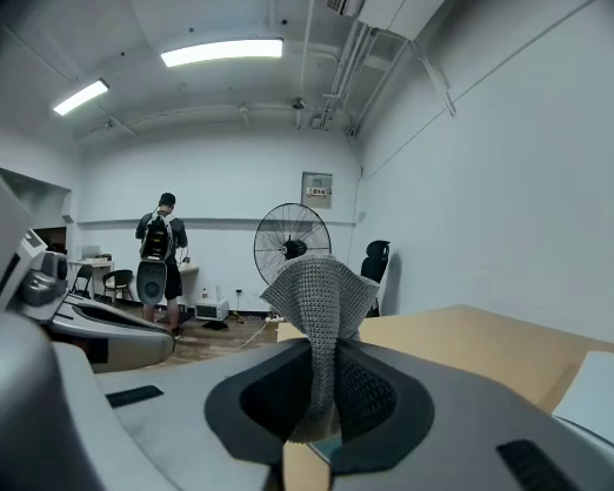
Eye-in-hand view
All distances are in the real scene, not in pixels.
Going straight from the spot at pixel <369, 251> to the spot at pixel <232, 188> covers 2.12 m.
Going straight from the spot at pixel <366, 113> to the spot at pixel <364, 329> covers 2.68 m.
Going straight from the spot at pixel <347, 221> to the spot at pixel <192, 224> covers 2.35 m.
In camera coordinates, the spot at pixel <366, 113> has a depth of 2.08 m.
